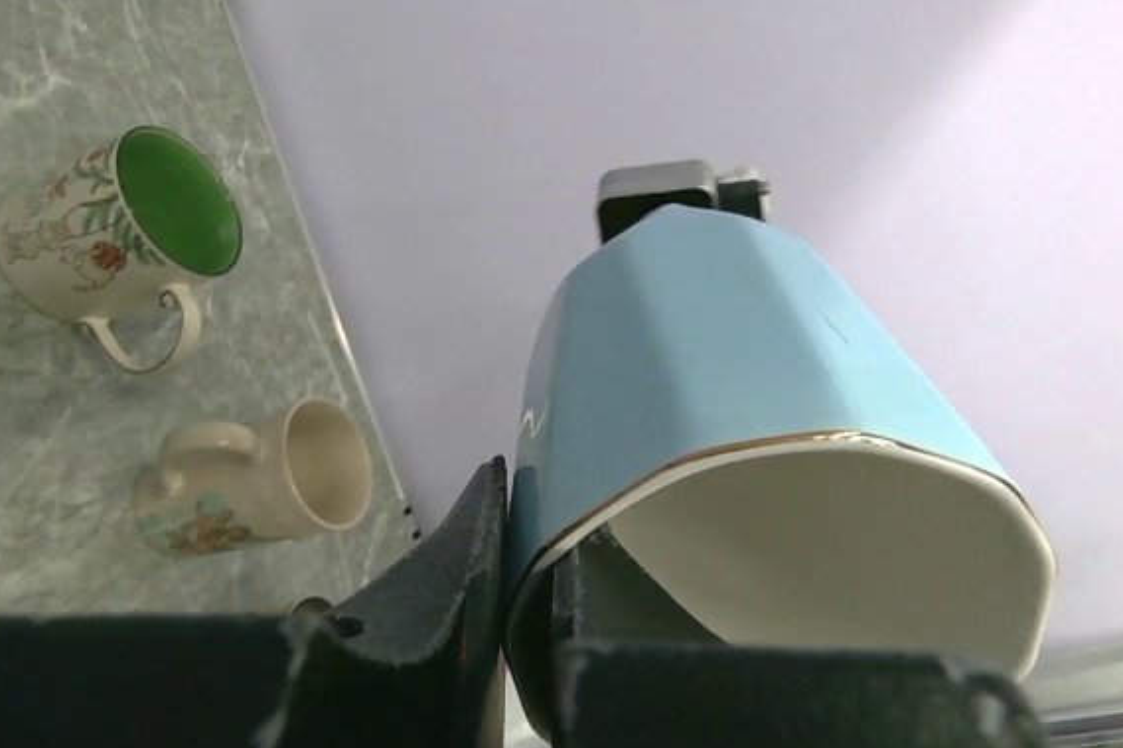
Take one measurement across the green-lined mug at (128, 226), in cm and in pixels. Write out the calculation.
True span ~ 14.6 cm
Opposite edges: (65, 322), (187, 140)
Span in the image = sqrt((187 - 65)**2 + (322 - 140)**2) = 219 px
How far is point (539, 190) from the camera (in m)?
0.815
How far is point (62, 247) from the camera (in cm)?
47.1
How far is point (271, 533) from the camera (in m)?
0.506
